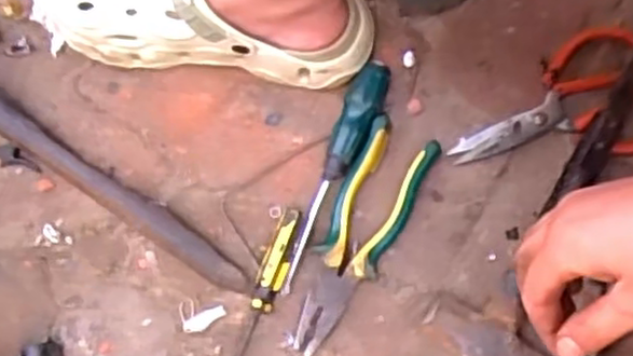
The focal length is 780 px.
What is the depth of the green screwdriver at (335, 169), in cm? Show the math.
Edge pixels: (373, 62), (288, 291)
Actual span across the view ≈ 19.3 cm
Span in the image = √((373 - 288)² + (291 - 62)²) = 244 px
Distance = focal length · actual span / span in the image = 780 · 19.3 / 244 = 61.7 cm
